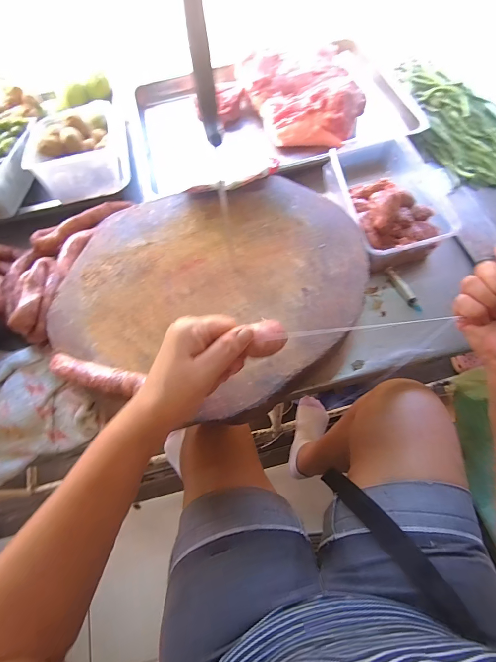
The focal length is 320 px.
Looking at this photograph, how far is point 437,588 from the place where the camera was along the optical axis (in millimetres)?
371

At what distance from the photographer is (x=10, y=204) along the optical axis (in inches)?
23.38

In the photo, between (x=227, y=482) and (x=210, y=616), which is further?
(x=227, y=482)

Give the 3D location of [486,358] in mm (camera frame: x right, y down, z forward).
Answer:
(226, 26, 303)

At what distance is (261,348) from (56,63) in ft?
3.376

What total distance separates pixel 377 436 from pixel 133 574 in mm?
948

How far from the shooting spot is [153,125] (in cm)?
75.8

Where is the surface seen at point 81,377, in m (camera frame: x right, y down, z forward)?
(-0.205, 0.057, 0.392)

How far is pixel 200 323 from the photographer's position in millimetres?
265

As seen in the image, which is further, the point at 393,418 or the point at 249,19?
the point at 249,19

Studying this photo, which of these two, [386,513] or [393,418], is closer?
[386,513]

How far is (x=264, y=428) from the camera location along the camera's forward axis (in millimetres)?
940

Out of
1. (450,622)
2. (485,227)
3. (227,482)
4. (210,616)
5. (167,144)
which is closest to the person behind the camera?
(450,622)

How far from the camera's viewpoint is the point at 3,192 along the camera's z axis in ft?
1.876

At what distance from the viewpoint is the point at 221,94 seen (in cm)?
71.6

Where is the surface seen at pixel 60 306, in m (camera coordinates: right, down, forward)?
(-0.277, -0.036, 0.473)

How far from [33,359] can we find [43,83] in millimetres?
711

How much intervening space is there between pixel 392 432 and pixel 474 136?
60.5 centimetres

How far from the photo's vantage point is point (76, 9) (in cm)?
98.6

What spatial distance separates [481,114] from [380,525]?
79.3 centimetres

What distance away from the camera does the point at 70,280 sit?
49.3 cm

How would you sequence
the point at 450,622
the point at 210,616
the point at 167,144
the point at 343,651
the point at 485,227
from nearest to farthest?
the point at 343,651
the point at 450,622
the point at 210,616
the point at 485,227
the point at 167,144

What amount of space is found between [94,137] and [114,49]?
390mm
